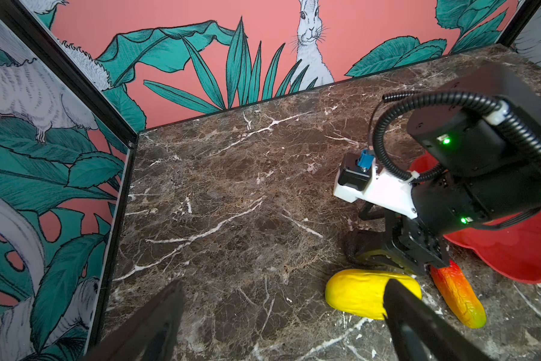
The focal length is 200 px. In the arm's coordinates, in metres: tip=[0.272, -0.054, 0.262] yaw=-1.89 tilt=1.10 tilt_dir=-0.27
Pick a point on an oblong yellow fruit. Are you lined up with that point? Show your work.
Oblong yellow fruit: pixel (355, 287)
Going straight down, the gripper lands at: (297, 321)
Gap right in the picture: about 0.081 m
Gap up in the picture: about 0.032 m
Picture right, in the arm's axes = (cos(yaw), sin(yaw)) = (cos(-1.89), sin(-1.89)) = (-0.314, -0.949)
Picture up, in the arm's axes = (-sin(yaw), cos(yaw)) = (0.949, -0.314)
Move = gap right * picture right + gap up * picture up = 0.081 * (-0.314, -0.949) + 0.032 * (0.949, -0.314) = (0.005, -0.087) m
Target = tip + move = (0.272, -0.054) + (0.005, -0.087) = (0.277, -0.141) m
Distance to move = sqrt(0.005^2 + (-0.087)^2) = 0.087 m
Lined up (within 0.02 m)? 0.087 >= 0.02, so no
